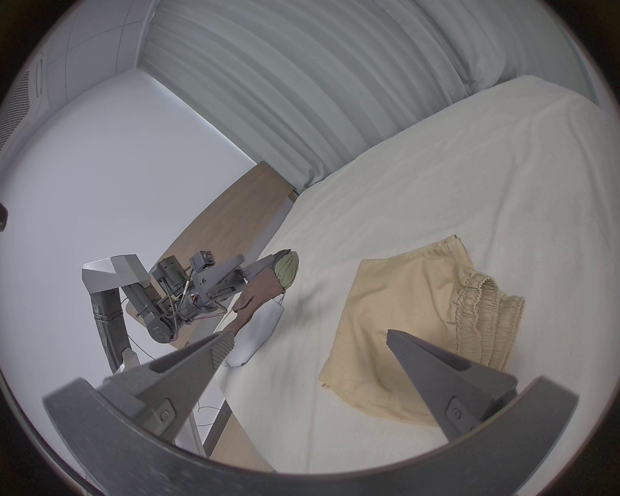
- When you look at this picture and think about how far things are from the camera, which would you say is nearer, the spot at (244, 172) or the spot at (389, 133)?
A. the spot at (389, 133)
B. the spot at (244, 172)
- A
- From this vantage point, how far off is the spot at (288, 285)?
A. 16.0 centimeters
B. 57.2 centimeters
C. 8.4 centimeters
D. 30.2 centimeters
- B
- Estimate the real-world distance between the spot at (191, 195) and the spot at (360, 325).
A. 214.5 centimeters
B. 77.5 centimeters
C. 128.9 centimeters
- C
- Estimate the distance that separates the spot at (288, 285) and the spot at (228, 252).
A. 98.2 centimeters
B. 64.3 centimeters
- B
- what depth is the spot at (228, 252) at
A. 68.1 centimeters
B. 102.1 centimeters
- B
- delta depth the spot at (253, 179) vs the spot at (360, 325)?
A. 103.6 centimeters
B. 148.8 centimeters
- A
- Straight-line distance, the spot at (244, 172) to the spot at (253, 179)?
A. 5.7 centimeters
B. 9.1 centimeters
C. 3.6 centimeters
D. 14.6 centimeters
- D
